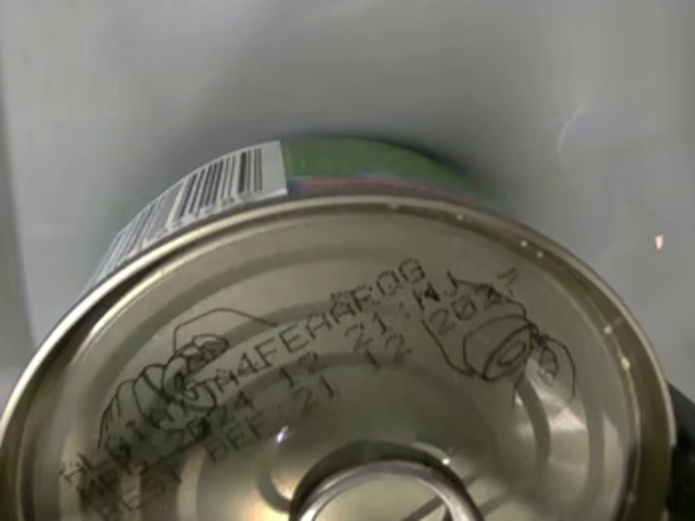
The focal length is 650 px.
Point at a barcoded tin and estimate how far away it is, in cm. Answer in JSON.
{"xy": [329, 319], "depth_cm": 6.4}
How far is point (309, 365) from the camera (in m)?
0.07
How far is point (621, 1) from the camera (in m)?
0.09
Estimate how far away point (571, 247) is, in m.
0.10
